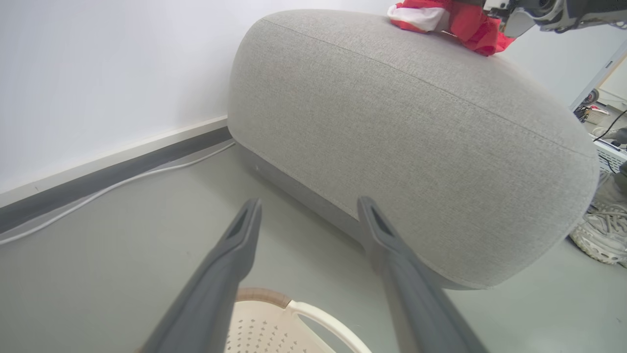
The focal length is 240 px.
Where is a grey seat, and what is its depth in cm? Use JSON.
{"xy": [416, 123], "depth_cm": 28.5}
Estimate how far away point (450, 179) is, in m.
0.284
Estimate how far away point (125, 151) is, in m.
0.450
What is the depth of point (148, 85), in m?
0.427
